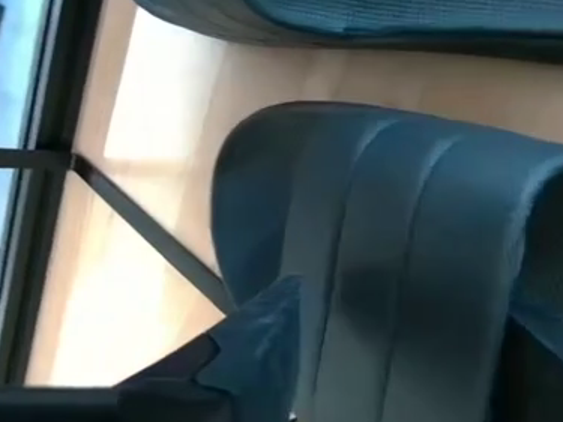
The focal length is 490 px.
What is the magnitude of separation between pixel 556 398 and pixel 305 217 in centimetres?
6.8

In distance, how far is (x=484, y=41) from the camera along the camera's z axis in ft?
0.416

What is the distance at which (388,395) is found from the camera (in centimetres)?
9.5

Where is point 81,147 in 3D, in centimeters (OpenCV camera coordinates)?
(-10.8, -3.4, 27.8)

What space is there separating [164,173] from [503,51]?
158 mm

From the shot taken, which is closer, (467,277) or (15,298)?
(467,277)

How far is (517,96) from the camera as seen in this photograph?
0.133 metres

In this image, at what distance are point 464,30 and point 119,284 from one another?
0.665 feet

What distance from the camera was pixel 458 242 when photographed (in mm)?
83

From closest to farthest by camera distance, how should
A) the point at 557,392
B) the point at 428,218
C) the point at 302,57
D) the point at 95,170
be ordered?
the point at 557,392 < the point at 428,218 < the point at 302,57 < the point at 95,170

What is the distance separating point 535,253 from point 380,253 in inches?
1.94

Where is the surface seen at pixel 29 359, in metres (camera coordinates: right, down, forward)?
(-0.158, 0.094, 0.324)

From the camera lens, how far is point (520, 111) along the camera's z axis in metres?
0.132

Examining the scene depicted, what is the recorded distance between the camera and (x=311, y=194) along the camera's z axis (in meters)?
0.117

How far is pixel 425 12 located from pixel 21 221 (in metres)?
0.253

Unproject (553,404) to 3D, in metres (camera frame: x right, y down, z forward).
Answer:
(0.039, 0.028, 0.065)

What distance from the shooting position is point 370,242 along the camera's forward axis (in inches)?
3.90

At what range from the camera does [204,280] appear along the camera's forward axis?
8.50 inches

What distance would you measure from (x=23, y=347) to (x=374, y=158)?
29.7cm

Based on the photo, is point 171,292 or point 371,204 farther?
point 171,292

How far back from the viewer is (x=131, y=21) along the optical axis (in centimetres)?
24.8

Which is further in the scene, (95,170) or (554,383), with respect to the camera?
(95,170)

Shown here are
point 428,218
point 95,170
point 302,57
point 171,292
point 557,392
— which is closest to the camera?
point 557,392
